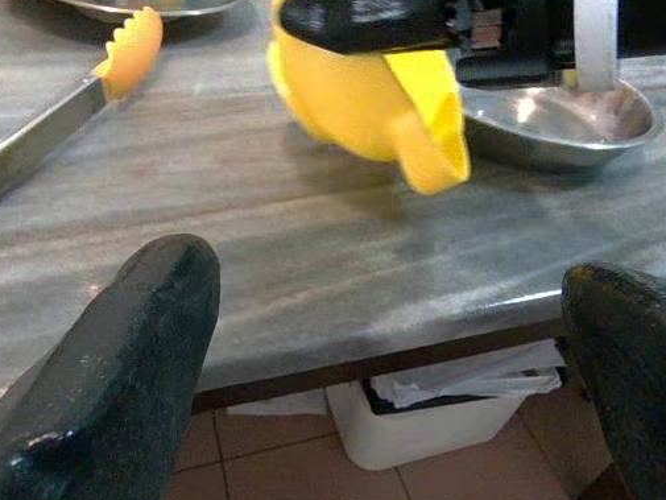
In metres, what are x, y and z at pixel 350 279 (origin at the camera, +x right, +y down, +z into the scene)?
(0.007, 0.012, 0.214)

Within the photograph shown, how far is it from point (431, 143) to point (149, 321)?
152 millimetres

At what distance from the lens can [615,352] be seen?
8.0cm

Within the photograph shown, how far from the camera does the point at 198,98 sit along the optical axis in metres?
0.30

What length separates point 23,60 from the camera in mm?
311

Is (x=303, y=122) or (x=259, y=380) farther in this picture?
(x=303, y=122)

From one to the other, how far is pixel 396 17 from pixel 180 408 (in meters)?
0.13

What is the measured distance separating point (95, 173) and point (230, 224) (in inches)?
2.68

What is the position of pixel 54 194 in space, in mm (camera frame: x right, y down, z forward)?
(-116, -23, 228)

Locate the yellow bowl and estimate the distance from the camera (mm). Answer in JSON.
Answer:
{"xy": [363, 81], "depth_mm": 197}

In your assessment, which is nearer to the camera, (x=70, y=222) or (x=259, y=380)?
(x=259, y=380)

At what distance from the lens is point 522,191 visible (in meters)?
0.27

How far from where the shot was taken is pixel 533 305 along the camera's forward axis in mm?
218

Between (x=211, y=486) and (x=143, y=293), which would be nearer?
(x=143, y=293)

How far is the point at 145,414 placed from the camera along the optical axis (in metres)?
0.07

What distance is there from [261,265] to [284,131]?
0.335 ft

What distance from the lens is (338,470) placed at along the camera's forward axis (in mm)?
880

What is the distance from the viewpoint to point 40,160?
0.766 ft
